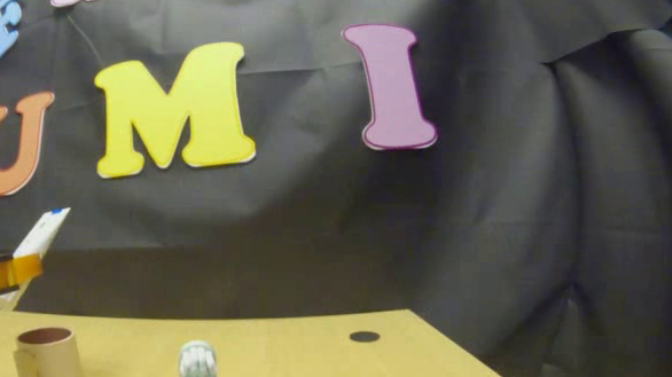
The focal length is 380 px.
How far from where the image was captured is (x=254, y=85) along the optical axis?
0.729 meters

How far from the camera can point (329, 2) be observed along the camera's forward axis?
0.769m

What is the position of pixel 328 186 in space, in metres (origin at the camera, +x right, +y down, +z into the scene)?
(-0.014, -0.005, 0.709)

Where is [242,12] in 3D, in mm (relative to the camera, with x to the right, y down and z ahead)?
(-177, -484, 773)

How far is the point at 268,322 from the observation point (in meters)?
0.667

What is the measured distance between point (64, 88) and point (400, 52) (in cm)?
80.1

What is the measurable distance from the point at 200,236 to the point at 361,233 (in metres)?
0.321

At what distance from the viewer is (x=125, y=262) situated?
658 mm

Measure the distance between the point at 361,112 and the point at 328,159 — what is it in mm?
127

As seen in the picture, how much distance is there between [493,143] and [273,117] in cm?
45.6

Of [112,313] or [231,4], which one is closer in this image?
[112,313]

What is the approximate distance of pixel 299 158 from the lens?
0.708 metres

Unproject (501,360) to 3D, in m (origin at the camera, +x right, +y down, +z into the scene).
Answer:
(0.414, 0.394, 0.694)

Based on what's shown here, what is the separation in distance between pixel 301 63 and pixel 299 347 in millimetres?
613

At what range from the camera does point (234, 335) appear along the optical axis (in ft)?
1.905

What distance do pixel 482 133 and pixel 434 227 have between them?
0.242 m

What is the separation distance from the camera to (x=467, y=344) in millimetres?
703

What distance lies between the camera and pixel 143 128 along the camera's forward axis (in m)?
0.711

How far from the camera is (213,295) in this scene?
68.8 centimetres
